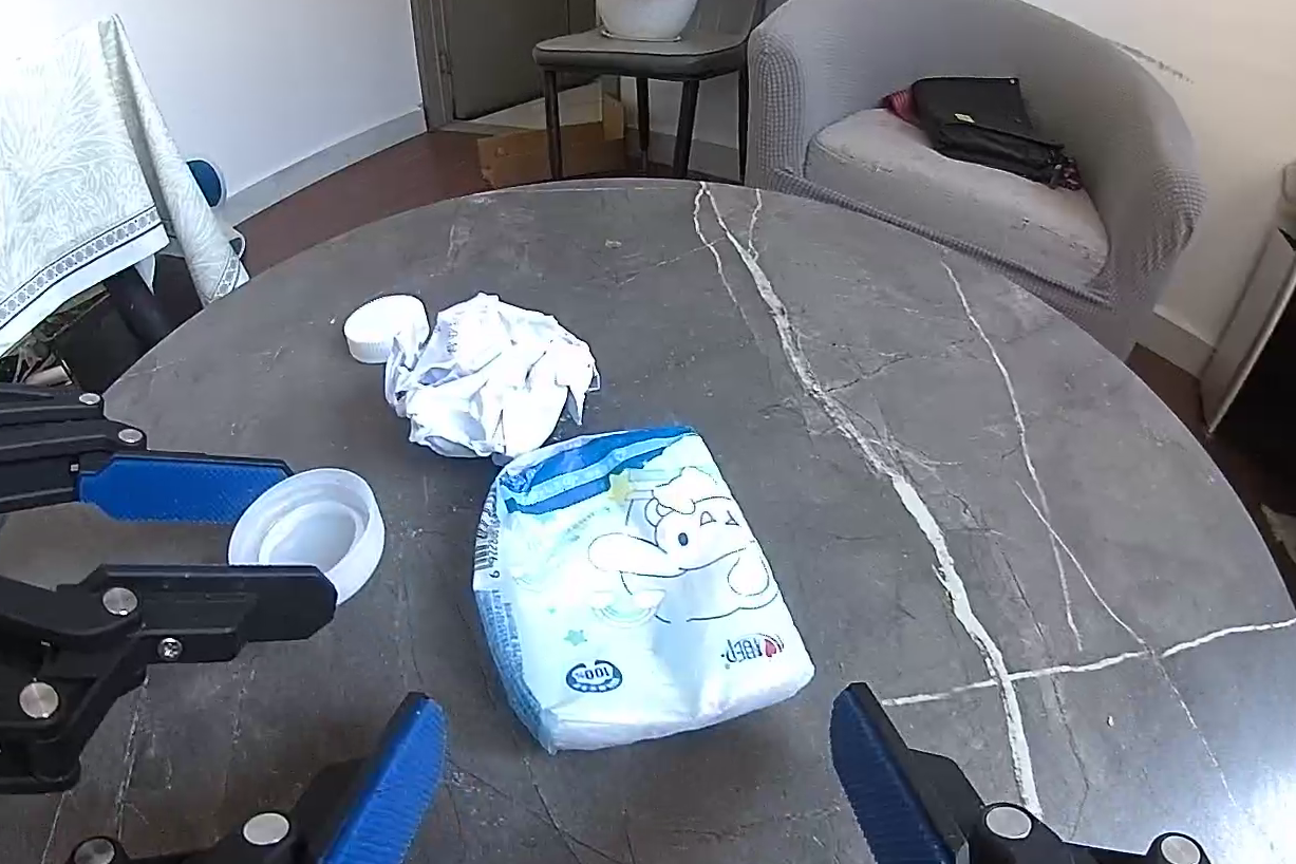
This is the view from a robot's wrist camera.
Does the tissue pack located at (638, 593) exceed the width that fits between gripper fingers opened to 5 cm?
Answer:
Yes.
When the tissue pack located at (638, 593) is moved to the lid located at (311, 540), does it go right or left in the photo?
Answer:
Left.
